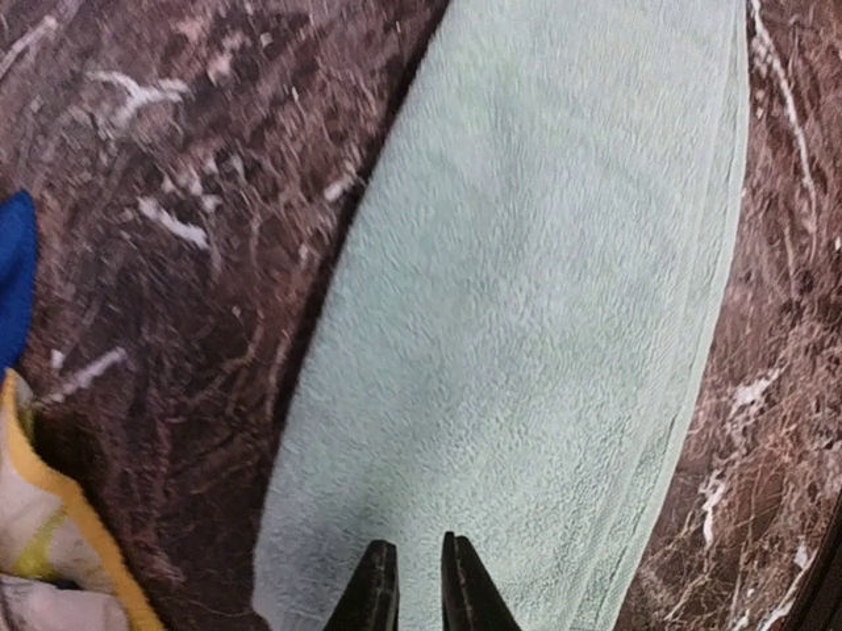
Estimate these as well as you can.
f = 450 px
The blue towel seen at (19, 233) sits 15.5 centimetres from the camera.
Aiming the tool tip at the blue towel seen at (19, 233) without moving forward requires 18.7 centimetres left and 6.0 centimetres up.
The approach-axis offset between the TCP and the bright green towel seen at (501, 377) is 5.6 centimetres.
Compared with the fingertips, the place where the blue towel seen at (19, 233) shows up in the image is higher.
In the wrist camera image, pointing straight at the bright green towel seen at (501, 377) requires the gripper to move up.
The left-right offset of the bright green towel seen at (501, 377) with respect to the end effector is 2.6 centimetres right.
